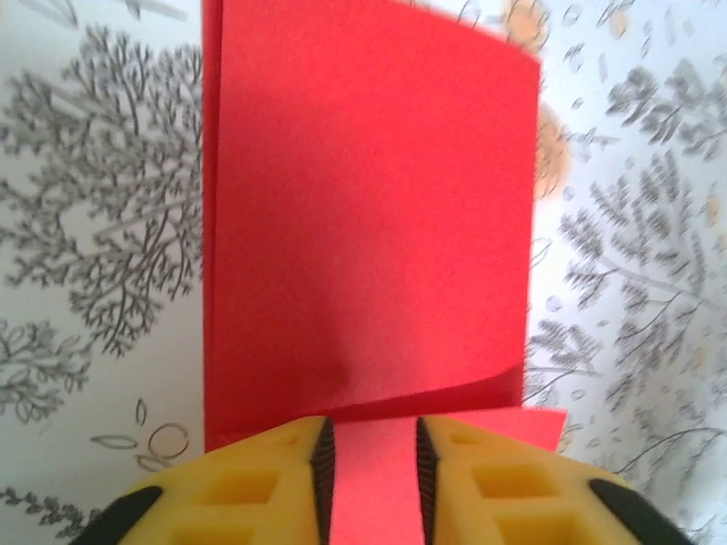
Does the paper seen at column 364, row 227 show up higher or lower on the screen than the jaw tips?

Higher.

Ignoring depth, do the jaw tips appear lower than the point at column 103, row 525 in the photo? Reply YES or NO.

NO.

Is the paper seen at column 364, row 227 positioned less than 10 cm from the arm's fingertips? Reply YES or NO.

YES.

